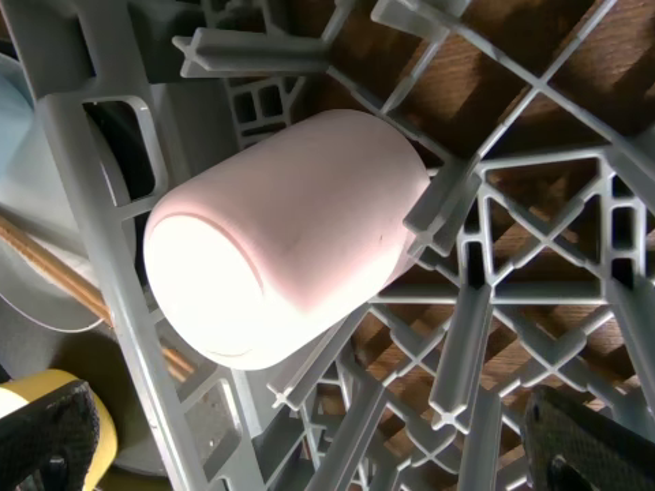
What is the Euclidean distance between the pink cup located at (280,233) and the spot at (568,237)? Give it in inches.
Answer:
around 4.8 inches
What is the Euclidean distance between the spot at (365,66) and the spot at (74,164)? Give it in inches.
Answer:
around 4.7 inches
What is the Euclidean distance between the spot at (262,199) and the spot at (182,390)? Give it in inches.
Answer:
around 3.8 inches
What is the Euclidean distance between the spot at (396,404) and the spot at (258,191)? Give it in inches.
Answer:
around 6.0 inches
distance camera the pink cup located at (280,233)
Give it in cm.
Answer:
around 11.3 centimeters
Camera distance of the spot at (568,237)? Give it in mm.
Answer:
around 174 millimeters
